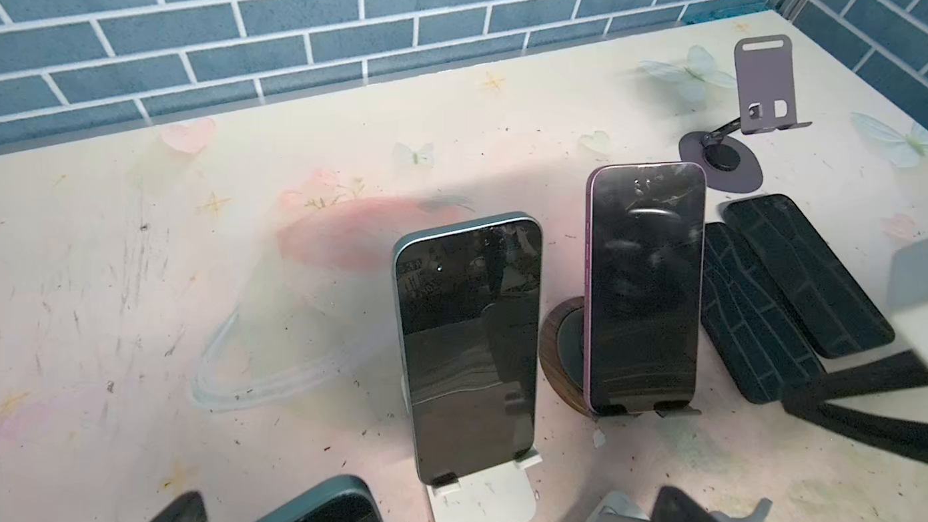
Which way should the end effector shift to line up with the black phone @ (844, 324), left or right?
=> Right, that's it.
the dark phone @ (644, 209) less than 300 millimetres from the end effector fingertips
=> Yes.
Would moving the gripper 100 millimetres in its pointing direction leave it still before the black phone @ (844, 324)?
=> Yes.
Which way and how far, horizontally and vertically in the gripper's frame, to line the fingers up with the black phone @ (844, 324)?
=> Shift 343 millimetres right and 135 millimetres down.
